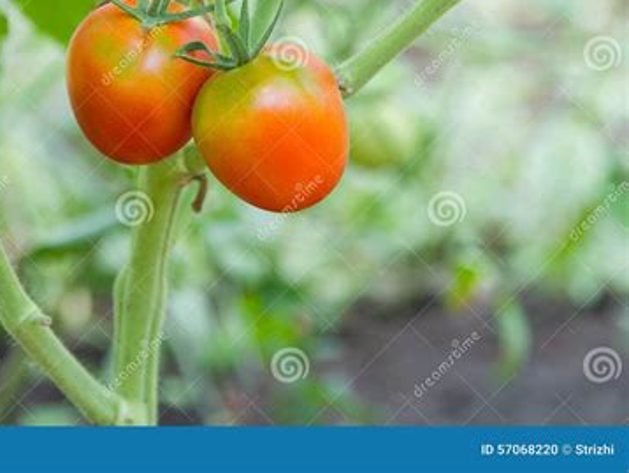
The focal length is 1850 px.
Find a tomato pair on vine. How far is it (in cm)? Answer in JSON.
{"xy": [208, 102], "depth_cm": 54.9}
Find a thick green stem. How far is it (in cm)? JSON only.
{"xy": [146, 289], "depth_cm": 61.6}
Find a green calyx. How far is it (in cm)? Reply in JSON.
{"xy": [151, 6], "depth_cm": 54.4}
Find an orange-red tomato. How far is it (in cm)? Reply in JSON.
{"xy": [134, 83], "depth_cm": 54.6}
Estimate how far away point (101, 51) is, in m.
0.558
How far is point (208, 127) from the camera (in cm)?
54.7
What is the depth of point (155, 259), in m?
0.615
